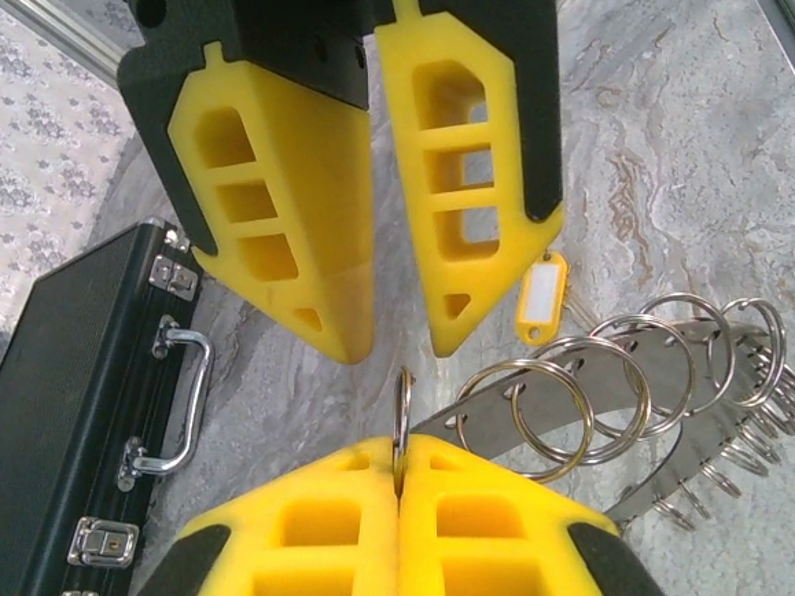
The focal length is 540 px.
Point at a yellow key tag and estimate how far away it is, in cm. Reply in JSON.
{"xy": [541, 297], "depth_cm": 26.5}
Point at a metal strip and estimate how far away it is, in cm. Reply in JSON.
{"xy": [89, 54], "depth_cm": 77.2}
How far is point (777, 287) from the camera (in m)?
0.21
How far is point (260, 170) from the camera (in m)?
0.09
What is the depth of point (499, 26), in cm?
7.3
